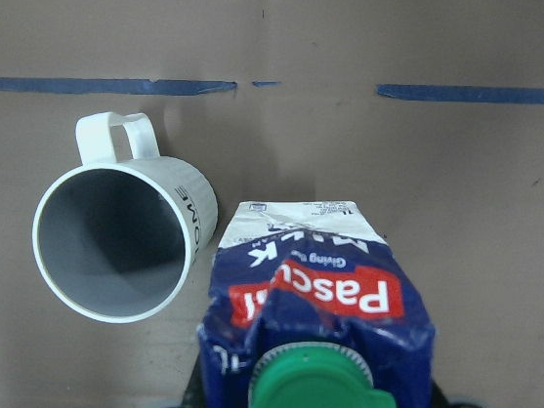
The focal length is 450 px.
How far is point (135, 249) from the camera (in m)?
0.308
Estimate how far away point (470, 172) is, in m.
0.302
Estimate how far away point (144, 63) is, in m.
0.299
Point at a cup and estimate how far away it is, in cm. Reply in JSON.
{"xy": [123, 226], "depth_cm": 30.7}
